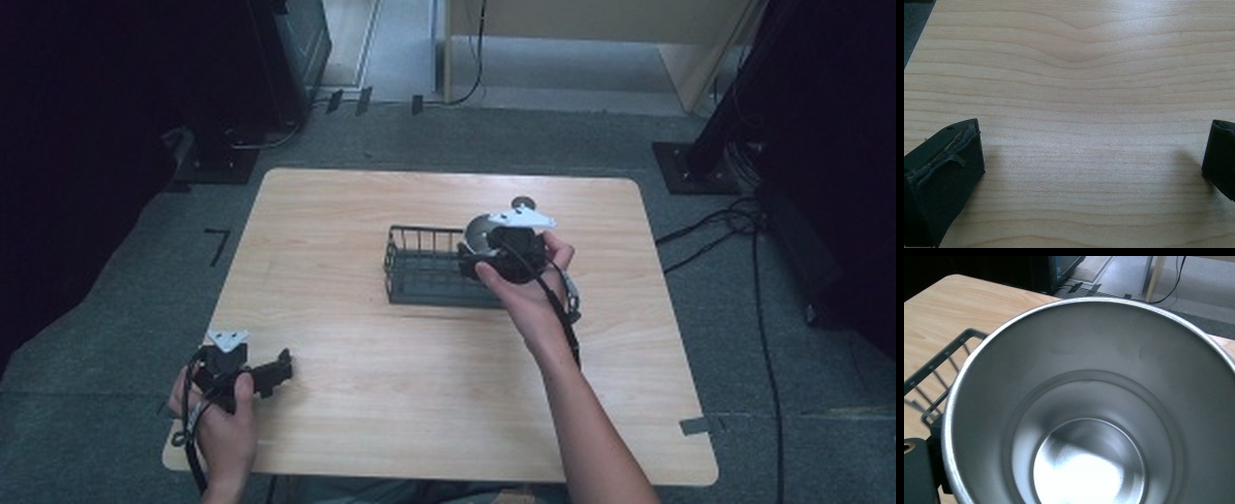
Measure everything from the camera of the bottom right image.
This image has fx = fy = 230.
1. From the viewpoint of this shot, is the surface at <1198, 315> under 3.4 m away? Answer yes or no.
Yes.
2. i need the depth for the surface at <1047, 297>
0.44 m.
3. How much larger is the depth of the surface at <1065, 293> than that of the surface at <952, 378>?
1.37 m.
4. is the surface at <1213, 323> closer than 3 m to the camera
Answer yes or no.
Yes.
